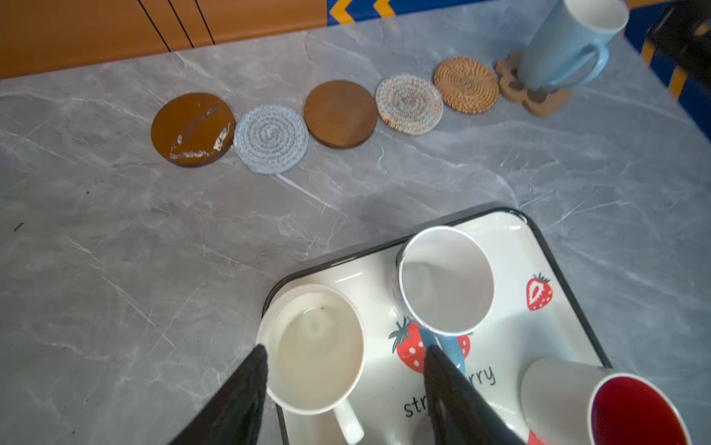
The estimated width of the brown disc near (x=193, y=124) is 11.0 cm.
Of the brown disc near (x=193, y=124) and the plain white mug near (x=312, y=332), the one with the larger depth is the brown disc.
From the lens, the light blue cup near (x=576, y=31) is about 31.6 cm away.
